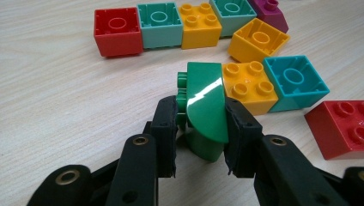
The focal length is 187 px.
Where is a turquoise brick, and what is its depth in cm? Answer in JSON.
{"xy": [295, 82], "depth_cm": 12.4}
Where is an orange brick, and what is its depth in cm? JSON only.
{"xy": [246, 86], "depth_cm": 11.1}
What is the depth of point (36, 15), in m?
0.17
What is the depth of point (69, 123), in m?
0.12
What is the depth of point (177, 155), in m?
0.11
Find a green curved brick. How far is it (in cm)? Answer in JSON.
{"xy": [206, 98], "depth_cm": 8.9}
